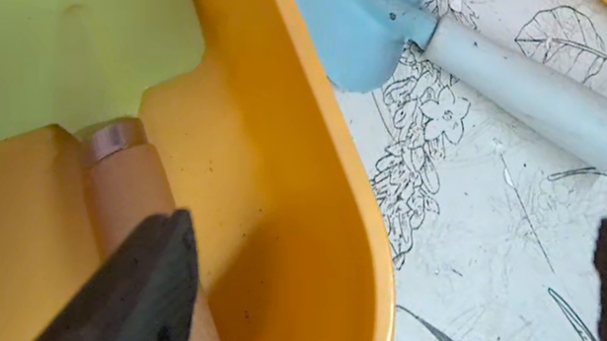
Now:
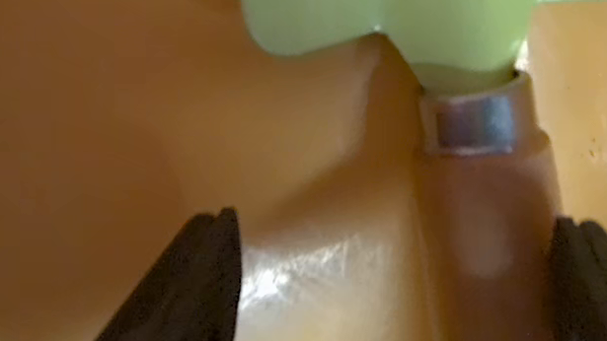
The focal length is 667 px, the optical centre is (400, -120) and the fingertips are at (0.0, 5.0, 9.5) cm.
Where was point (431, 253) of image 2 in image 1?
[89, 213]
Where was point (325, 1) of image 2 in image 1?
[14, 111]
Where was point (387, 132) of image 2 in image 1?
[67, 170]
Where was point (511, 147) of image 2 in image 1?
[123, 144]
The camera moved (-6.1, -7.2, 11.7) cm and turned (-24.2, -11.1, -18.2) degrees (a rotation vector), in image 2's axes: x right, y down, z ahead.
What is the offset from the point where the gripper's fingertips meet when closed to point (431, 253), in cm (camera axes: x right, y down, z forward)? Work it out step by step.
Same point in image 1: (89, 213)
Lens distortion: small
Without the rotation = (89, 213) rotated by (24.2, 11.1, 18.2) degrees = (219, -176)
Shift in y = -176 - 253 = -429 px
Pixels from centre = -176 - (-120) = -56 px
Depth = (focal length · move down - pixels from centre · move ahead) / shift = (667 · (-7.2) - (-56) · 11.7) / (-429) = (-4802.4 - (-655.2)) / (-429) = -4147.2 / (-429) = 9.7 cm
Right of the camera ≈ 0.5 cm
Down from the camera ≈ 5.1 cm
From the fingertips = (right, down, depth) - fingertips = (0.5, 5.1, 9.7) - (0.0, 5.0, 9.5) = (0.5, 0.1, 0.2) cm
Between the fingers? yes
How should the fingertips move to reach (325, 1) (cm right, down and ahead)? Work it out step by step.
Same point in image 1: (14, 111)
Lens distortion: small
Without the rotation = (14, 111) rotated by (24.2, 11.1, 18.2) degrees = (171, -281)
Shift in y = -281 - 1 = -282 px
Pixels from centre = -281 - (-120) = -161 px
Depth = (focal length · move down - pixels from centre · move ahead) / shift = (667 · (-7.2) - (-161) · 11.7) / (-282) = (-4802.4 - (-1883.7)) / (-282) = -2918.7 / (-282) = 10.3 cm
Right of the camera = (x - centre x) · depth / focal length = (325 - 400) · 10.3 / 667 = -1.2 cm
Down from the camera = (y - centre y) · depth / focal length = (1 - (-120)) · 10.3 / 667 = 1.9 cm
From the fingertips = (right, down, depth) - fingertips = (-1.2, 1.9, 10.3) - (0.0, 5.0, 9.5) = (-1.2, -3.1, 0.8) cm
Between the fingers? no
